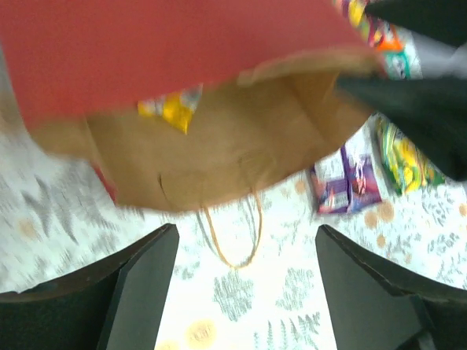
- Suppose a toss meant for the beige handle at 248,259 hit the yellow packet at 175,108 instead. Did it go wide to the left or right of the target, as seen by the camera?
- Left
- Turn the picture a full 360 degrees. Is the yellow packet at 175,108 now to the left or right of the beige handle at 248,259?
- Left
